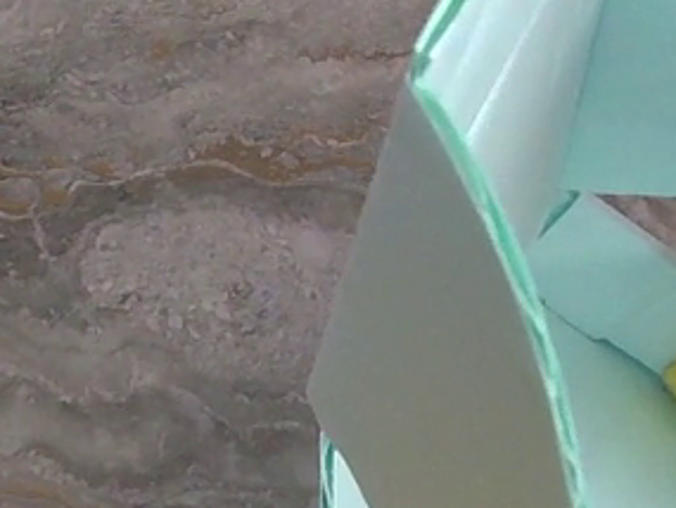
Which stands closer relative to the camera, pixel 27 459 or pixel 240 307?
pixel 27 459

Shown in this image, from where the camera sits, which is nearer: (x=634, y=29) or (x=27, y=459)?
(x=634, y=29)

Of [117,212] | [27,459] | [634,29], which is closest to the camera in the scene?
[634,29]

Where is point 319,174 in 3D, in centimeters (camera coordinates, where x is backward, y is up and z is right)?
(-27.4, 2.3, -0.6)

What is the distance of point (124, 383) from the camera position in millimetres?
219

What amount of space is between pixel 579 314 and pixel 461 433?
20.4 cm

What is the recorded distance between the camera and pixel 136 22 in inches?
10.86

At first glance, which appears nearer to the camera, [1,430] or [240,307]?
[1,430]

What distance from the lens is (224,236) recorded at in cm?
25.1

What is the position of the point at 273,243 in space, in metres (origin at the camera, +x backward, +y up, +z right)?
(-0.256, 0.003, -0.018)

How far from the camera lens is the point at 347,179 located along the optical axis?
0.912 feet

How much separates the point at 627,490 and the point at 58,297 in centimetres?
15.4

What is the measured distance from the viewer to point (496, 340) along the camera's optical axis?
5.4 cm

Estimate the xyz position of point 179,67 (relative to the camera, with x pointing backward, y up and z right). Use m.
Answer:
(-0.274, 0.054, -0.046)

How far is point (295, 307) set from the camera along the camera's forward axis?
24.8 cm

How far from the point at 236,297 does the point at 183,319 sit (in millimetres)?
16

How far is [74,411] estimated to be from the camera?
8.27 inches

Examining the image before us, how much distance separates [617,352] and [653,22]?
0.125 metres

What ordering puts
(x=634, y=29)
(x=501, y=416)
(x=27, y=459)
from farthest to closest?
(x=27, y=459)
(x=634, y=29)
(x=501, y=416)

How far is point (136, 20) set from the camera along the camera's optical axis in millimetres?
276

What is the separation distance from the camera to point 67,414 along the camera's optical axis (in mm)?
209

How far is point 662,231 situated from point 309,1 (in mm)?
142

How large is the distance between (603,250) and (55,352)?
0.138 metres
